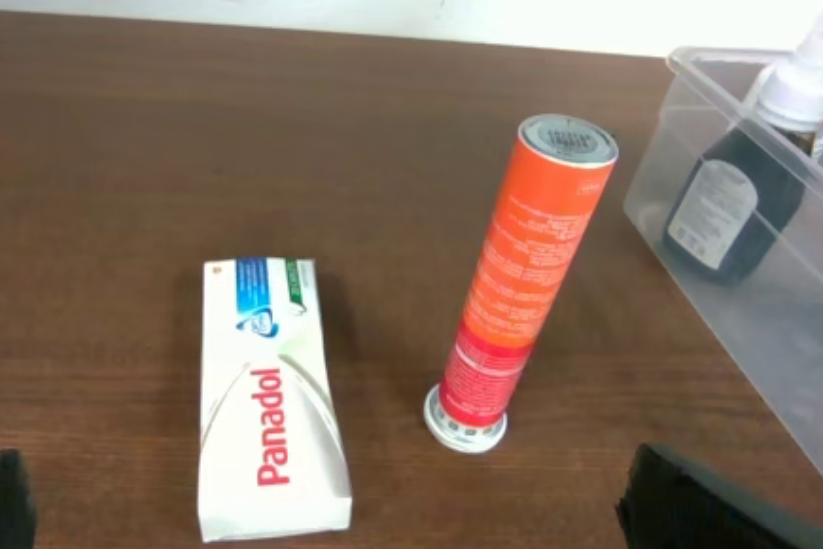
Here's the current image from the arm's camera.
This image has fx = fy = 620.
Query: Point the gripper at the white cap at (801, 95): going by the camera picture, up or down?
Result: Should be up.
Query: With respect to the gripper, is the white Panadol box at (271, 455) located on the left or on the right?
Result: Left, I think.
Query: How far does the white cap at (801, 95) sit to either side of the jaws?
Result: I'd say 0.212 m to the right.
Query: The white Panadol box: how far in front of the fingers, along the direction the hand points?
Result: Estimated 0.090 m.
